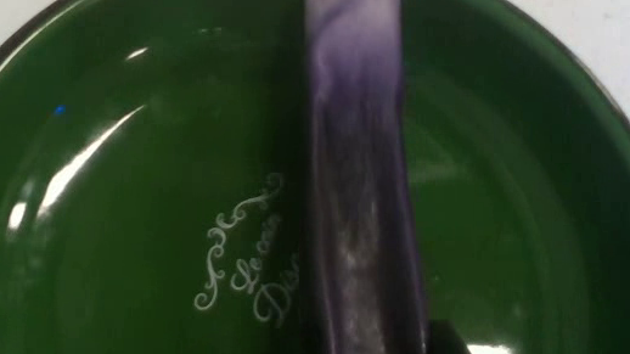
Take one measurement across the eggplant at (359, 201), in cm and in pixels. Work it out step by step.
Real span ~ 2.5 cm
Opposite edges: (310, 206), (407, 198)
Span in the image = sqrt((407 - 310)**2 + (206 - 198)**2) = 97 px
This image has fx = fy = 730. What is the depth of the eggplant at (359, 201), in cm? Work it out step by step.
Distance = focal length * real span / span in the image = 730 * 2.5 / 97 = 18.8 cm
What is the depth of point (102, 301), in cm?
23.1
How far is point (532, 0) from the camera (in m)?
0.279
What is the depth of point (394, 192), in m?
0.190
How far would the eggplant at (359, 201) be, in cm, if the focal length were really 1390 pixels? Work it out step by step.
Distance = focal length * real span / span in the image = 1390 * 2.5 / 97 = 35.8 cm
